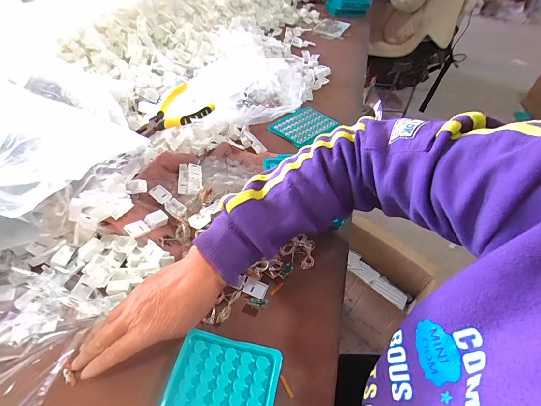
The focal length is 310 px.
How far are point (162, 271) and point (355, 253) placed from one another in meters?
1.051

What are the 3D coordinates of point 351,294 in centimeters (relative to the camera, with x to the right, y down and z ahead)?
(24.6, 27.7, 92.9)

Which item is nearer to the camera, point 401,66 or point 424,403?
point 424,403

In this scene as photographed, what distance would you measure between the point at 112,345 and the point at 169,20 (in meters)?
0.788

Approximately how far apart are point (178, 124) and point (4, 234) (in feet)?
0.895

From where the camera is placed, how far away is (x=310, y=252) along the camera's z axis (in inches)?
16.61

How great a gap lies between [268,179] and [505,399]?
0.851 feet

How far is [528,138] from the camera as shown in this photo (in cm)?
21.2

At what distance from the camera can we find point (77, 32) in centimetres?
66.6

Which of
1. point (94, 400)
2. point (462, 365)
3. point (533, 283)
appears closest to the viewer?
point (533, 283)

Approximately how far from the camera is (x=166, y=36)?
760 millimetres

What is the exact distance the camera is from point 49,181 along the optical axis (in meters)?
0.316

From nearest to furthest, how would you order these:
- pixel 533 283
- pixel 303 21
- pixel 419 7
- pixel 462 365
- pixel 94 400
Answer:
pixel 533 283 → pixel 462 365 → pixel 94 400 → pixel 303 21 → pixel 419 7

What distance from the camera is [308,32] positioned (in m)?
0.967

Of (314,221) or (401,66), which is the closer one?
(314,221)

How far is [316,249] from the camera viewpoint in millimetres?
427

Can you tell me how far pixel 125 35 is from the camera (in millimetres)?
712

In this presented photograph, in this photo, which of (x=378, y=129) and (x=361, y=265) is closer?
(x=378, y=129)

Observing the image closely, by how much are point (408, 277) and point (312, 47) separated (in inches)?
34.20

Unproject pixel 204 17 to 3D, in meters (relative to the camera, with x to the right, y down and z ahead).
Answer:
(-0.181, -0.509, 0.837)

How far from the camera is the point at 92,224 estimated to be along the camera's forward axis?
36.8 centimetres

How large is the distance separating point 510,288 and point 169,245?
0.341 meters

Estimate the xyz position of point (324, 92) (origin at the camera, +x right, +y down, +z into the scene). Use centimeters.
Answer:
(13.2, -26.9, 74.1)
